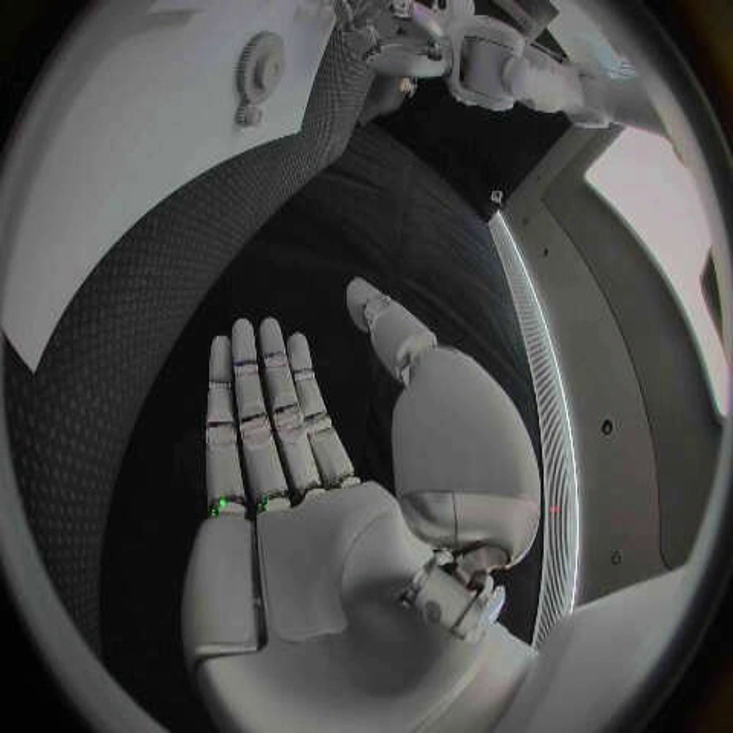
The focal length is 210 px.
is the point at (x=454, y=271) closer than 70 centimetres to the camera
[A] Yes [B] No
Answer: [B] No
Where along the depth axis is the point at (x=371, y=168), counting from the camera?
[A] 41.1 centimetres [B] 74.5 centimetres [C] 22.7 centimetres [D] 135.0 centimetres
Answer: [D] 135.0 centimetres
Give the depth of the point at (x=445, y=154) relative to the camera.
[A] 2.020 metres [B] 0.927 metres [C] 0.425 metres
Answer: [A] 2.020 metres
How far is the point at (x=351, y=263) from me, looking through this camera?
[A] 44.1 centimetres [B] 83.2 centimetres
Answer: [B] 83.2 centimetres
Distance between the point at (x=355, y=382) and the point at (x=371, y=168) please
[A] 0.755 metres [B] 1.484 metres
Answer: [B] 1.484 metres
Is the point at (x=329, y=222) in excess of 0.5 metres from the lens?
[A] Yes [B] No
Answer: [A] Yes
